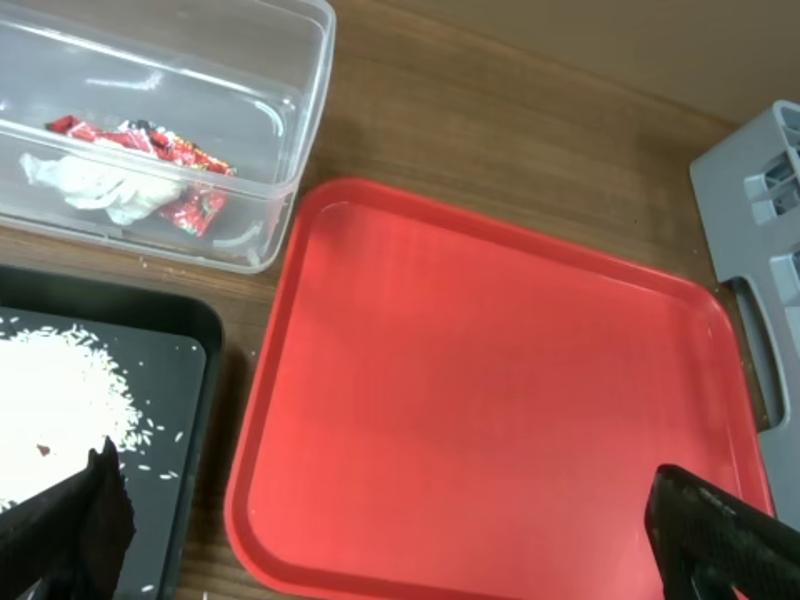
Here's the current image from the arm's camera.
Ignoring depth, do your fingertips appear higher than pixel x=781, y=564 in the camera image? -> yes
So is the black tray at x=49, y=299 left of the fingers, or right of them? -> left
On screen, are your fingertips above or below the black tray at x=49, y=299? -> below
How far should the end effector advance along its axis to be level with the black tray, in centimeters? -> approx. 22.2 centimeters
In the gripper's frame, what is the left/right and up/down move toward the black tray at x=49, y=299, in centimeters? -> 20.6 centimeters to the left and 6.9 centimeters down
